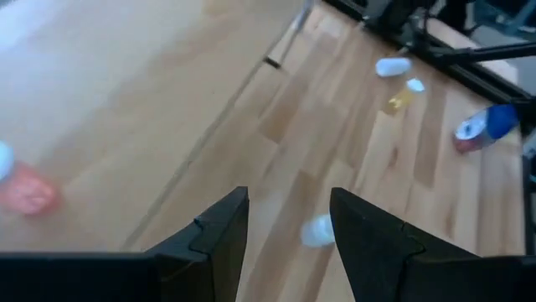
**Question:** From the camera's view, is it untrue that the pink bottle at pixel 25,190 is not to the right of the white bottle at pixel 318,231?
**Answer:** no

**Question:** Would it be accurate to say the pink bottle at pixel 25,190 is farther from the camera than the white bottle at pixel 318,231?
**Answer:** no

**Question:** For the pink bottle at pixel 25,190 to stay on its side of the gripper but get farther away, must it move left or right in the camera's view?
**Answer:** left

